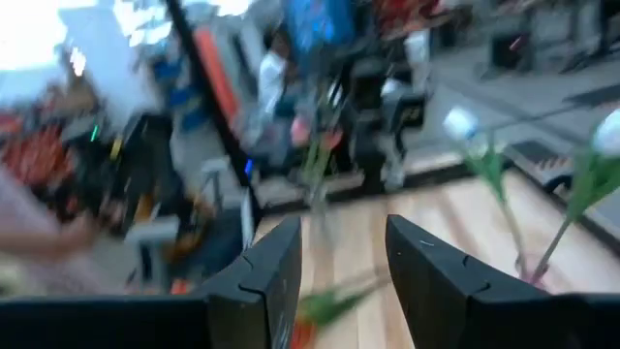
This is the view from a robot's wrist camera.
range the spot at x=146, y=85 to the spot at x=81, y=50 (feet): 2.6
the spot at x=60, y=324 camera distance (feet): 0.1
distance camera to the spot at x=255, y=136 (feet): 4.4
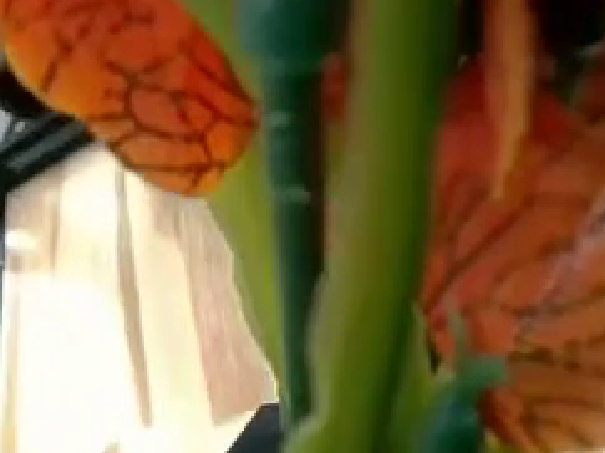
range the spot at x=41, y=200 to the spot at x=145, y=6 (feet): 2.6
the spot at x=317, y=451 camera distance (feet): 0.2
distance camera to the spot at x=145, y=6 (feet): 0.2
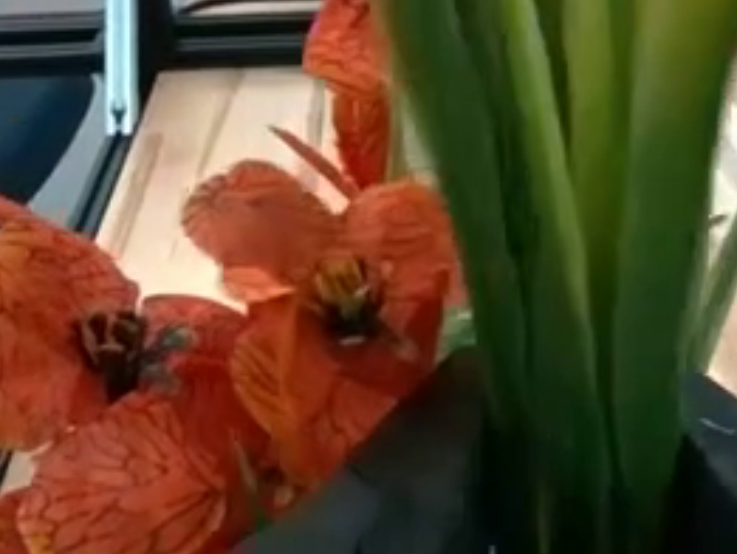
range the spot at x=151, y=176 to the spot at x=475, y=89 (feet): 2.1
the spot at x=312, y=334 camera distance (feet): 0.4
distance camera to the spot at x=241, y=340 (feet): 0.4
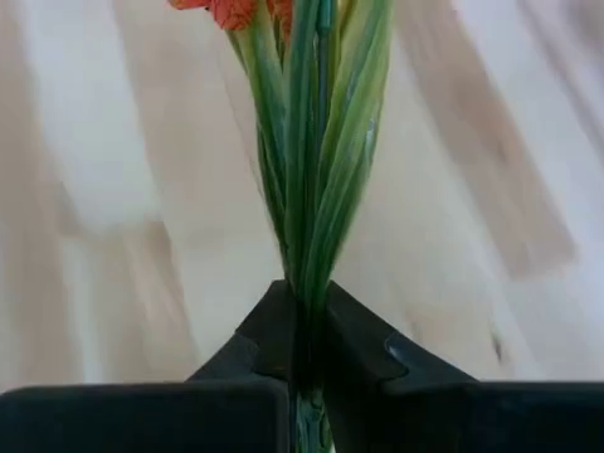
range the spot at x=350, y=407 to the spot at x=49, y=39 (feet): 0.7
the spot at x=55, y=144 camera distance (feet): 0.6
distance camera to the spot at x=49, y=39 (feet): 0.6
